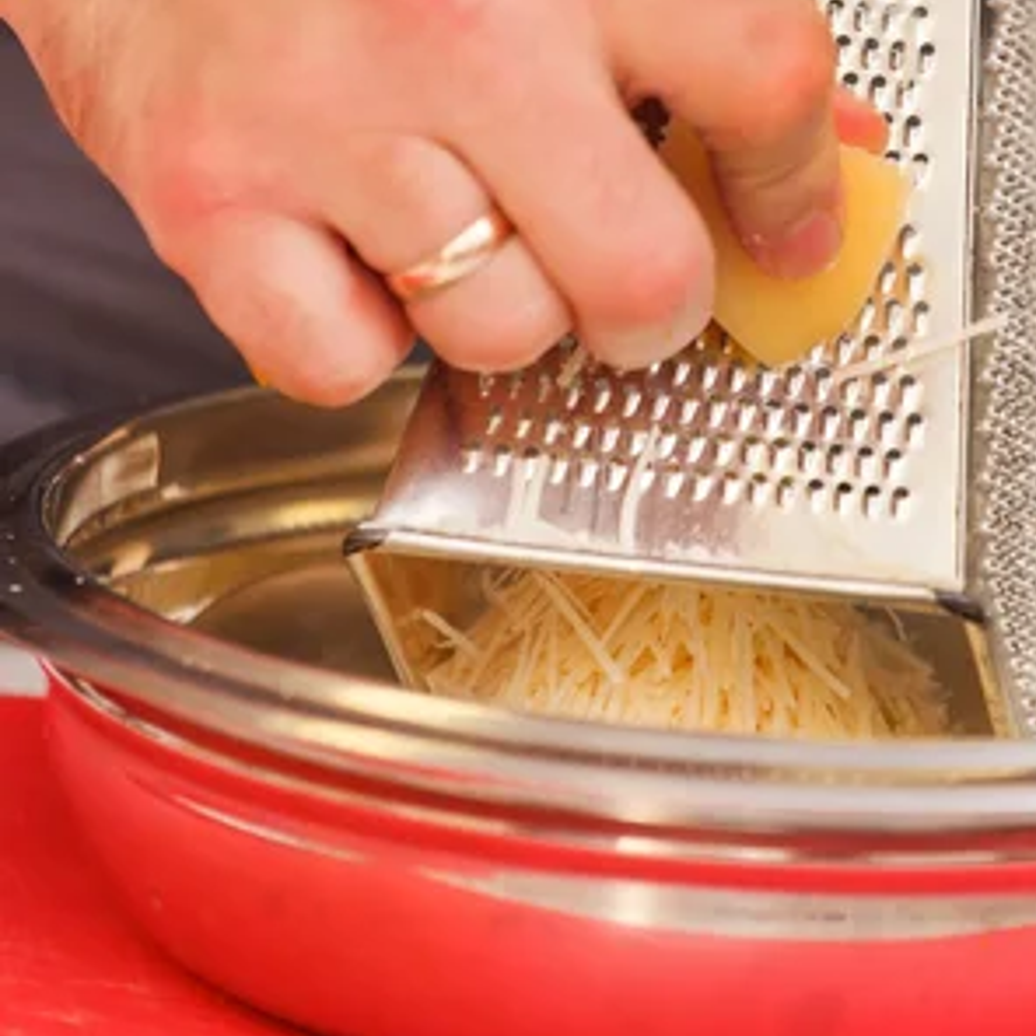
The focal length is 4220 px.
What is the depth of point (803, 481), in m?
0.725
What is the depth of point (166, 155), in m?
0.677
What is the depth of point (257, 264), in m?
0.675
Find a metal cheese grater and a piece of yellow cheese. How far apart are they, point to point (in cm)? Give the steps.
Metal cheese grater: at (957, 75), depth ≈ 75.0 cm
Piece of yellow cheese: at (806, 299), depth ≈ 72.3 cm
Gap across the image ≈ 4.8 cm
Depth gap = 75.0 - 72.3 = 2.7 cm
Total distance = √(gap across the image² + depth gap²) = √(4.8² + 2.7²) = 5.5 cm
